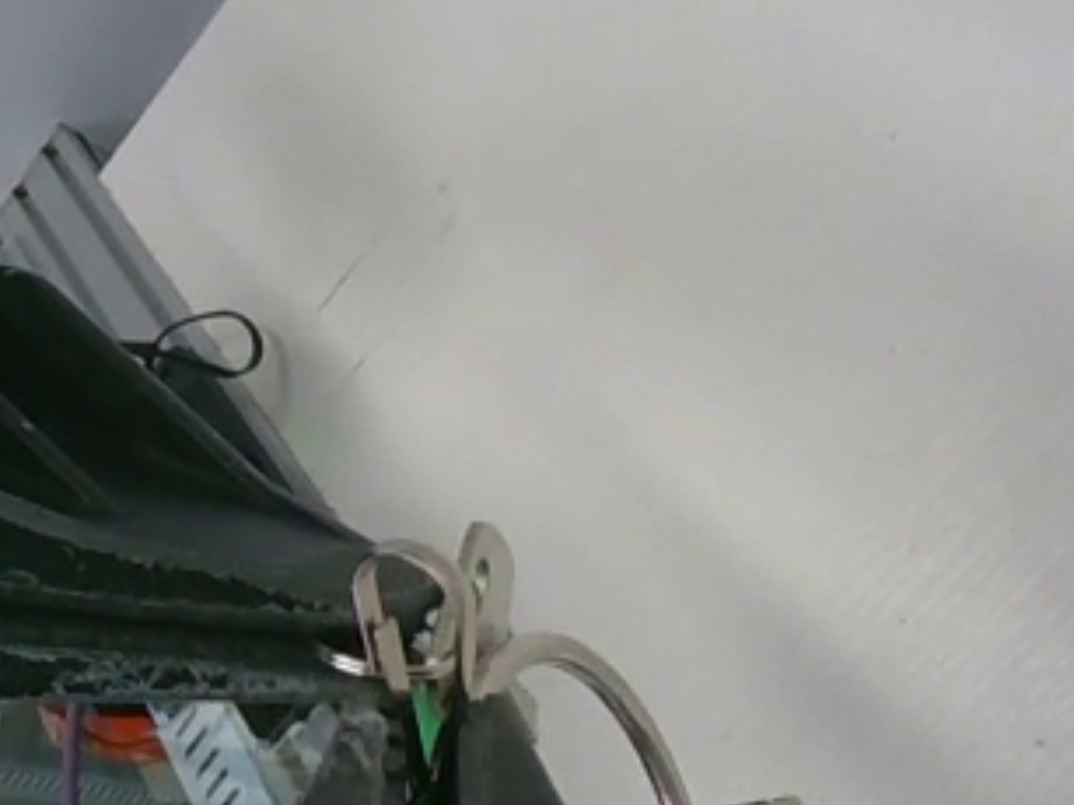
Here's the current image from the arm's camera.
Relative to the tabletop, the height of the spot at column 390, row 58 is 0.0 cm.
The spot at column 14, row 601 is 30.4 cm above the tabletop.
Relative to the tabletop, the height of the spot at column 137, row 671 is 29.2 cm.
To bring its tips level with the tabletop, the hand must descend 26.7 cm.
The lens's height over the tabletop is 38.4 cm.
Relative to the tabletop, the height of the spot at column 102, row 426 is 28.4 cm.
